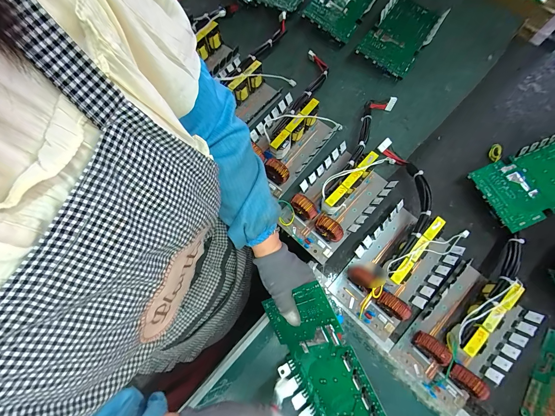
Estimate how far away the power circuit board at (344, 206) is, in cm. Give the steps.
Opposite edges: (282, 232), (379, 162)
Actual span ~ 22.2 cm
Apparent span = sqrt((379 - 282)**2 + (232 - 162)**2) = 120 px
Focal length ~ 260 px
Depth = focal length * actual span / apparent span = 260 * 22.2 / 120 = 48.1 cm
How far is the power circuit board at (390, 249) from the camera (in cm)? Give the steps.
Opposite edges: (428, 183), (337, 306)
Actual span ~ 26.2 cm
Apparent span = sqrt((428 - 337)**2 + (306 - 183)**2) = 153 px
Depth = focal length * actual span / apparent span = 260 * 26.2 / 153 = 44.5 cm
